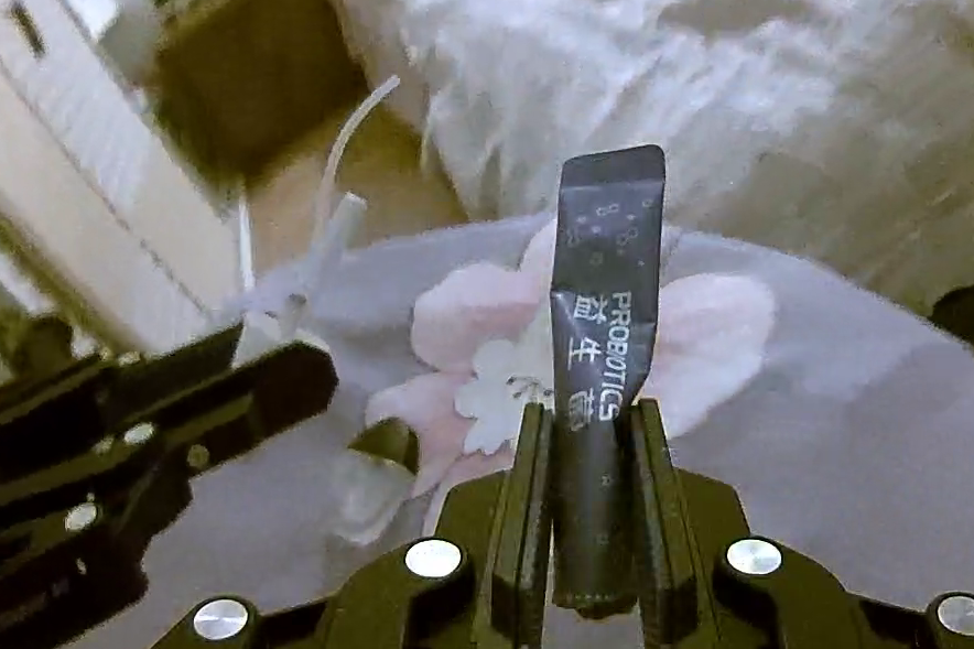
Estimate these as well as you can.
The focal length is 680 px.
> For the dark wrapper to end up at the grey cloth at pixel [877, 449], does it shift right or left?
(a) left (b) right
b
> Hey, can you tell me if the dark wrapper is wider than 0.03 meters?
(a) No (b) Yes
a
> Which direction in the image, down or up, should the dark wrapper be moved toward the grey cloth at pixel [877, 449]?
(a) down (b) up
a
